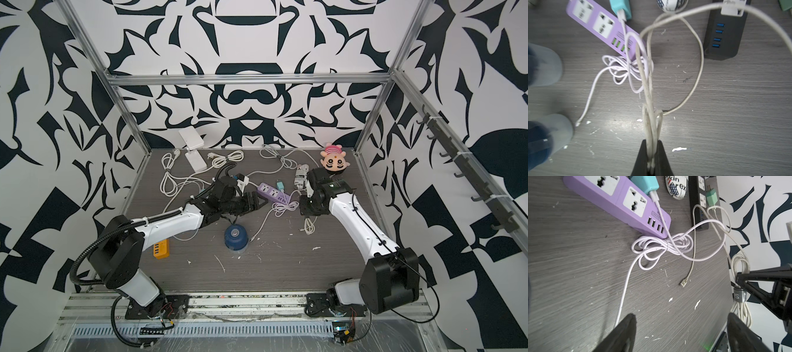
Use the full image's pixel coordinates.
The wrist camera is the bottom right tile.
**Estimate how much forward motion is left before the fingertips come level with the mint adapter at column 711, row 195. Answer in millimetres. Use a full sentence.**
Depth-wise, along the approach, the mint adapter at column 711, row 195 lies in front of the fingers by 391 mm.

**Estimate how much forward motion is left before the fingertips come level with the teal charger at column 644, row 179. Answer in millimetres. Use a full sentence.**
Depth-wise, along the approach, the teal charger at column 644, row 179 lies in front of the fingers by 164 mm.

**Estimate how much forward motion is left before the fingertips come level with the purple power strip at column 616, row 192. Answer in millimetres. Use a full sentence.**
Depth-wise, along the approach, the purple power strip at column 616, row 192 lies in front of the fingers by 125 mm.

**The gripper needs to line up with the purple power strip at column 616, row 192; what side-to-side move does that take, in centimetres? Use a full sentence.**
The left/right gap between the gripper fingers and the purple power strip at column 616, row 192 measures 8.5 cm left.

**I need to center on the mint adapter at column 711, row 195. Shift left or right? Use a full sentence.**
In the photo, the mint adapter at column 711, row 195 is found to the right of the gripper.

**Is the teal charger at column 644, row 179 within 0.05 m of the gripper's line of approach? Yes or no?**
No.

